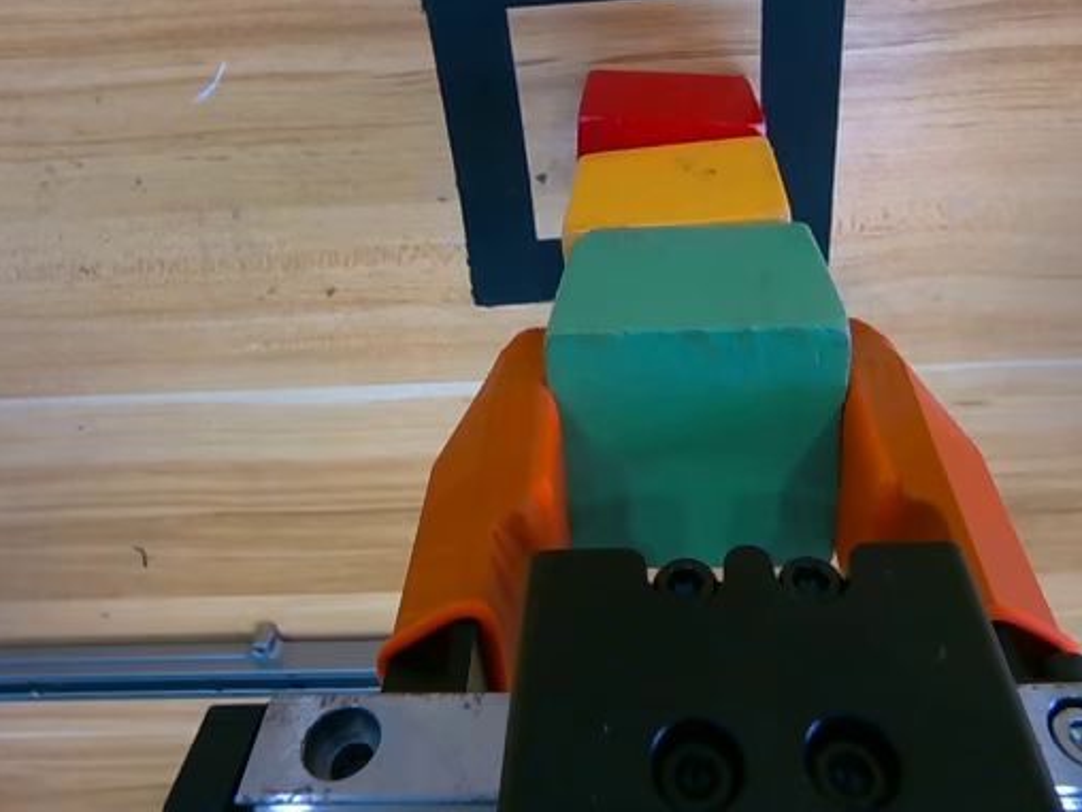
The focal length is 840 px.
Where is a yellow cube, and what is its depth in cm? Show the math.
Position in the image: (710, 182)
Endpoints: (569, 208), (777, 172)
Size in pixels = √((777 − 569)² + (208 − 172)²) = 211 px
Real size ≈ 3.9 cm
Depth = focal length × real size / size in pixels = 840 × 3.9 / 211 = 15.5 cm
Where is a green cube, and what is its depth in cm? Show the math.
Position in the image: (695, 337)
Endpoints: (555, 396), (845, 391)
Size in pixels = √((845 − 555)² + (396 − 391)²) = 290 px
Real size ≈ 3.9 cm
Depth = focal length × real size / size in pixels = 840 × 3.9 / 290 = 11.3 cm
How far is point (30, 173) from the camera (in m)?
0.23
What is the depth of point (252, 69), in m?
0.21
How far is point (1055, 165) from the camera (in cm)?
22.1
